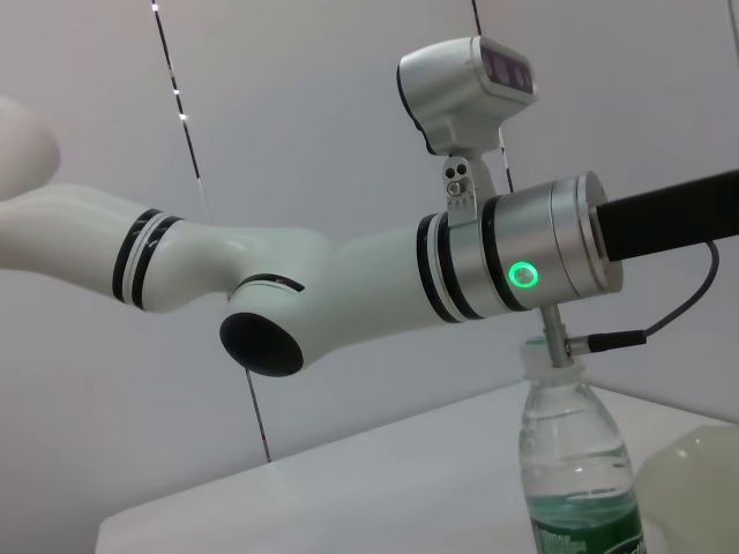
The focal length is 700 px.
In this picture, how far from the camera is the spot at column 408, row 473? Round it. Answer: About 73 centimeters.
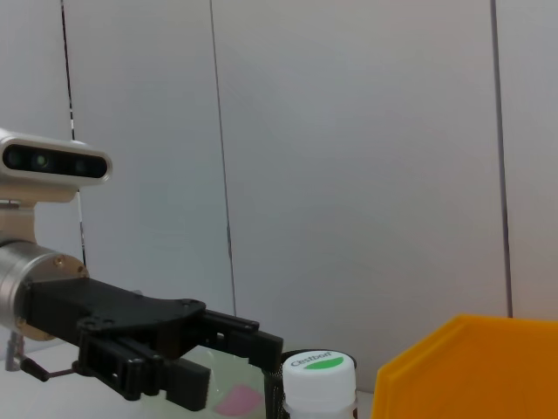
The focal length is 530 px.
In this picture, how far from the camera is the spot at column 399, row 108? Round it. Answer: About 61 centimeters.
